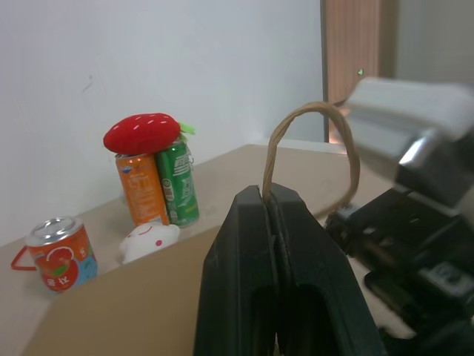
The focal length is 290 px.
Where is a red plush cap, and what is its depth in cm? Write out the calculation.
Position in the image: (141, 133)
Edges: (104, 138), (180, 130)
Size in the image = sqrt((180 - 104)^2 + (138 - 130)^2) = 76 px
Real size ≈ 11.1 cm
Depth = focal length * real size / size in the image = 290 * 11.1 / 76 = 42.4 cm
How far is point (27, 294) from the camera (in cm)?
38.4
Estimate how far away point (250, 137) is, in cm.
95.9
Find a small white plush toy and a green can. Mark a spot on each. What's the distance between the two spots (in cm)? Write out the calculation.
Small white plush toy: at (149, 237), depth ≈ 40.9 cm
Green can: at (173, 163), depth ≈ 47.6 cm
Difference across the image ≈ 10.9 cm
Depth difference = 47.6 - 40.9 = 6.7 cm
Distance = sqrt(difference across the image^2 + depth difference^2) = sqrt(10.9^2 + 6.7^2) = 12.8 cm
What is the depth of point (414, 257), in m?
0.12
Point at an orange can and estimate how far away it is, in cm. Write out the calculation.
Position in the image: (137, 170)
Edges: (125, 194), (160, 184)
Size in the image = sqrt((160 - 125)^2 + (194 - 184)^2) = 36 px
Real size ≈ 5.5 cm
Depth = focal length * real size / size in the image = 290 * 5.5 / 36 = 44.3 cm
